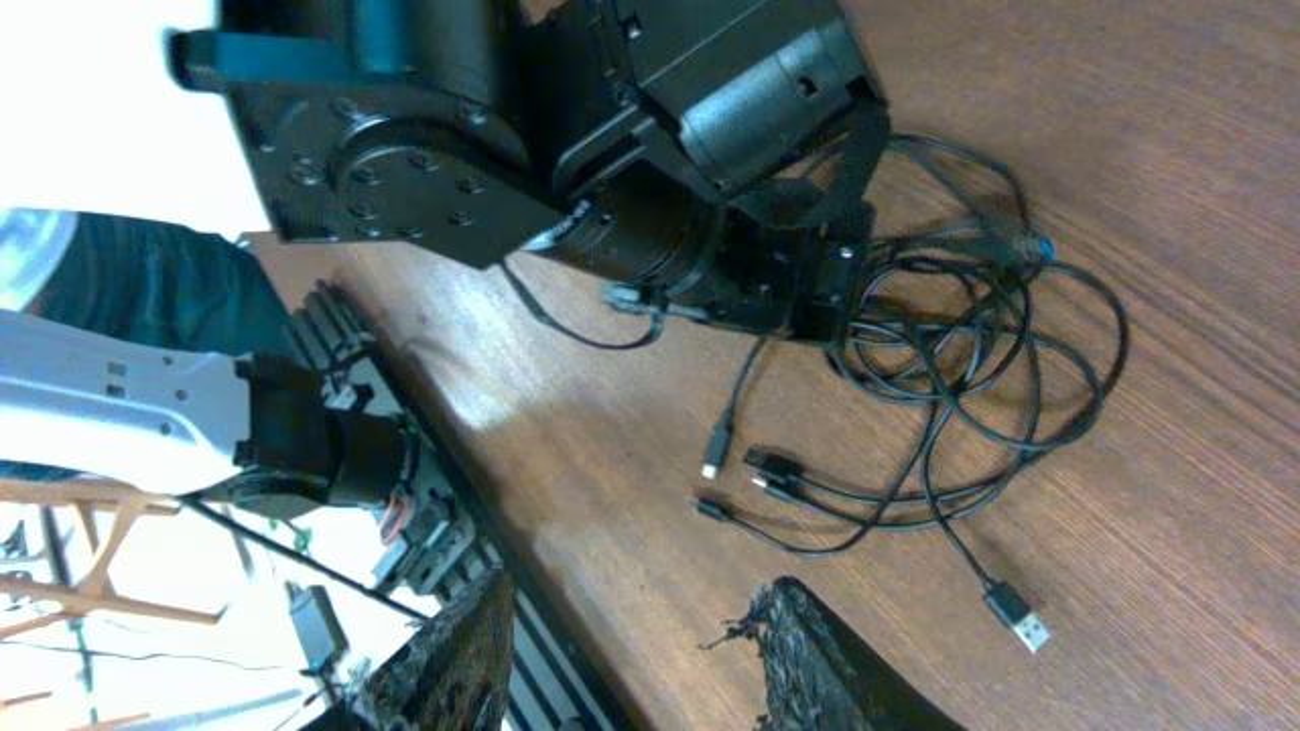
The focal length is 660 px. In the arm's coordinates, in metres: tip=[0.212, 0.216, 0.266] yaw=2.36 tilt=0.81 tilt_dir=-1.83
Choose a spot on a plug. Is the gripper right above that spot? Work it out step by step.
Plug: pixel (1004, 600)
Where the gripper would land: (897, 555)
Offset right in the picture: about 0.047 m
Offset up in the picture: about -0.019 m
Picture right, in the arm's axes = (cos(yaw), sin(yaw)) = (cos(2.36), sin(2.36)) = (-0.710, 0.704)
Picture up, in the arm's axes = (-sin(yaw), cos(yaw)) = (-0.704, -0.710)
Move = offset right * picture right + offset up * picture up = 0.047 * (-0.710, 0.704) + (-0.019) * (-0.704, -0.710) = (-0.020, 0.047) m
New position = tip + move = (0.212, 0.216) + (-0.020, 0.047) = (0.192, 0.263) m
Length of the move = sqrt((-0.020)^2 + 0.047^2) = 0.051 m
Lined up (within 0.02 m)? 0.051 >= 0.02, so no
